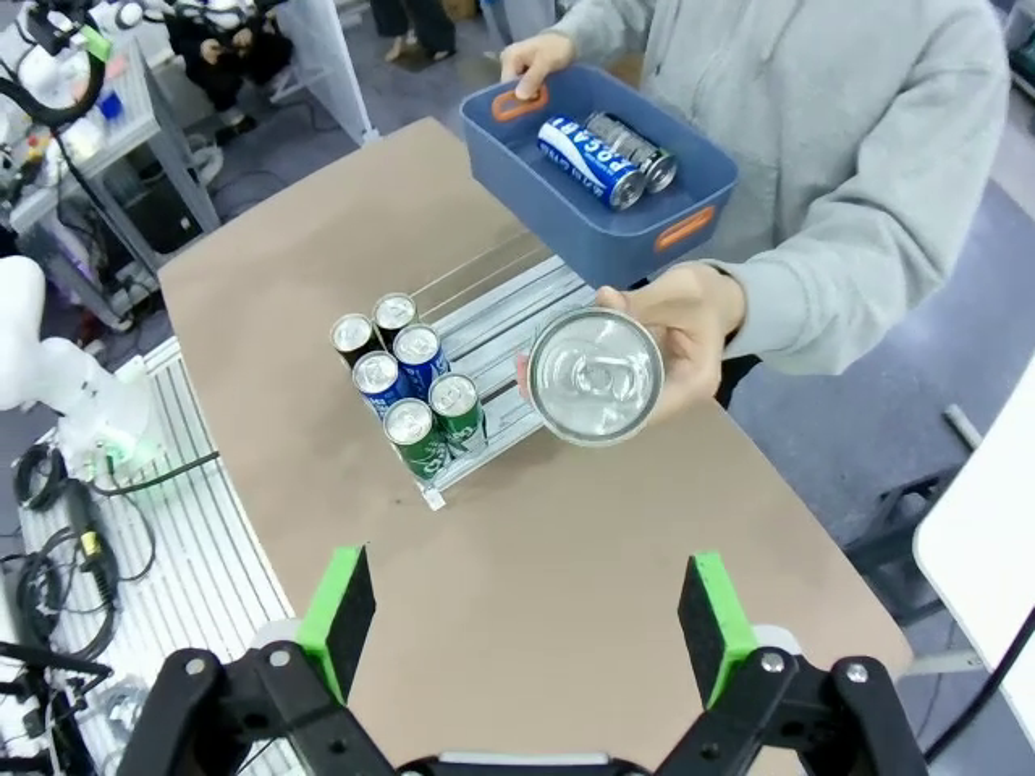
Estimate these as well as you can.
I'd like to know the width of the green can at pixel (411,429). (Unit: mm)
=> 47 mm.
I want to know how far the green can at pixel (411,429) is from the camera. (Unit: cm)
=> 58.9 cm.
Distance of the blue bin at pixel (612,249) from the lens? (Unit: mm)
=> 515 mm.
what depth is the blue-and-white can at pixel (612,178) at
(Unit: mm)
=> 575 mm.
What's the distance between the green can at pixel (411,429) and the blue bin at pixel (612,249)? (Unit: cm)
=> 26.7 cm.
